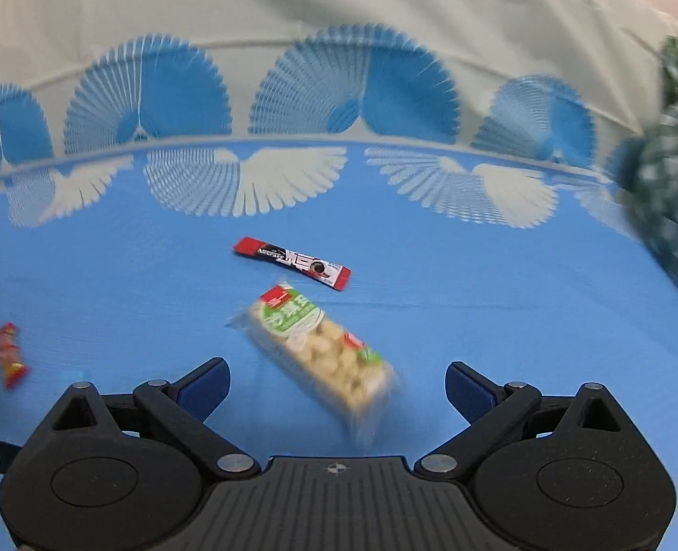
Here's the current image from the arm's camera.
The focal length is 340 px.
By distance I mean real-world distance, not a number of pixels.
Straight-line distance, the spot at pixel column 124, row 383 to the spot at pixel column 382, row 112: 41.0 centimetres.
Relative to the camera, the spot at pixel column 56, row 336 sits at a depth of 21.7 centimetres.
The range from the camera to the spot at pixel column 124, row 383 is 20.0 centimetres.
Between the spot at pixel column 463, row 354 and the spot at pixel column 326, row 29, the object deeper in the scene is the spot at pixel column 326, row 29.
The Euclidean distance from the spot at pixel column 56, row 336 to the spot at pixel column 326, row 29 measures 43.4 centimetres.
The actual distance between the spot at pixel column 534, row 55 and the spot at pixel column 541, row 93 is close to 6.0 centimetres.
